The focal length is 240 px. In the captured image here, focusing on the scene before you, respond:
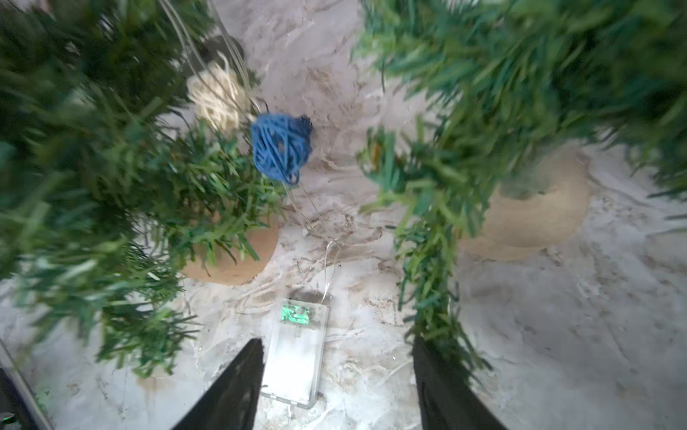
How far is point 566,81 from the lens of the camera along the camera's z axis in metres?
0.08

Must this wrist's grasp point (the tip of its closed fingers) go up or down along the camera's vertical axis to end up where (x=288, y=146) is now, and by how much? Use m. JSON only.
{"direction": "up", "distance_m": 0.081}

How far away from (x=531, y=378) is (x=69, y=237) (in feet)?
0.95

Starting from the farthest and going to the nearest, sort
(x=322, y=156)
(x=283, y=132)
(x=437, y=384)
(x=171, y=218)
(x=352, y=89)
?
(x=352, y=89)
(x=322, y=156)
(x=171, y=218)
(x=283, y=132)
(x=437, y=384)

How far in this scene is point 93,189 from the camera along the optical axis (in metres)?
0.10

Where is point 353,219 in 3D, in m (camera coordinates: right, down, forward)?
(0.017, 0.006, 0.267)

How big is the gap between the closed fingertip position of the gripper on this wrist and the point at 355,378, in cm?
15.0

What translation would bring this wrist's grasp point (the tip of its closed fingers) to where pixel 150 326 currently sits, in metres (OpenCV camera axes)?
(-0.095, 0.002, 0.025)

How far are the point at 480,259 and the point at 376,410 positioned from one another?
15.3 cm

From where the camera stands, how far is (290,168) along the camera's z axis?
0.12 m

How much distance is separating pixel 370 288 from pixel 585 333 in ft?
0.55

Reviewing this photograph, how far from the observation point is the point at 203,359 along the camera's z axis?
0.26 meters

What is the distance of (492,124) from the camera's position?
8.7 cm

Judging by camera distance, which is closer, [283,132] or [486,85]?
[486,85]

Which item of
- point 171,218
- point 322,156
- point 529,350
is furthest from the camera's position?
point 322,156

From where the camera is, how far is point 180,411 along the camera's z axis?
247 millimetres

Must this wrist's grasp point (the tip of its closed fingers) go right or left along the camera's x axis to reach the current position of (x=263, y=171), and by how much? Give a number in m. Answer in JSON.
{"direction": "left", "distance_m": 0.039}

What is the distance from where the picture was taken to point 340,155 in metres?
0.30

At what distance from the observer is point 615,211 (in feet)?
0.68

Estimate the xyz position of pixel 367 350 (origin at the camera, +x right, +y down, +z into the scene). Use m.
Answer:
(0.027, 0.117, 0.221)

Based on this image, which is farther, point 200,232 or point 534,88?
point 200,232

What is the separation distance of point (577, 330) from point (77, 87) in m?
0.33

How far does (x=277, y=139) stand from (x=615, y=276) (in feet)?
0.90

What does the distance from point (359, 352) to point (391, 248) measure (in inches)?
3.76

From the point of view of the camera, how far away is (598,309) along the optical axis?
18.9 centimetres

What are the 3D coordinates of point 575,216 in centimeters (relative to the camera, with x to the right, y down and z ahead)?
(16.9, 0.2, 17.1)

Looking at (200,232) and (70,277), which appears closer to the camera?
(70,277)
